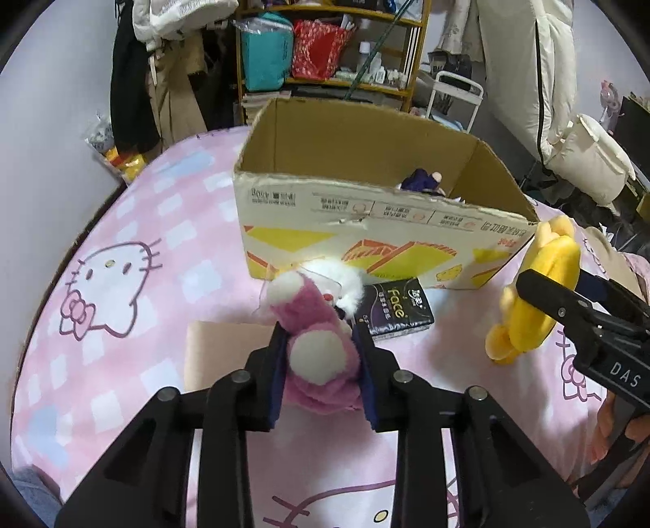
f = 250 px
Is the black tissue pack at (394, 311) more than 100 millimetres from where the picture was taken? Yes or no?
yes
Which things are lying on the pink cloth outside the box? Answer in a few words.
pink plush toy, white fluffy toy, yellow plush toy, black packet
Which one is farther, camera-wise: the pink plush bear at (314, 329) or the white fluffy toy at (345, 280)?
the white fluffy toy
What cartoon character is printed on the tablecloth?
Hello Kitty
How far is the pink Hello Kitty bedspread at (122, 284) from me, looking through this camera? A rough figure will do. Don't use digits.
two hundred millimetres
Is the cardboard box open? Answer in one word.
Yes
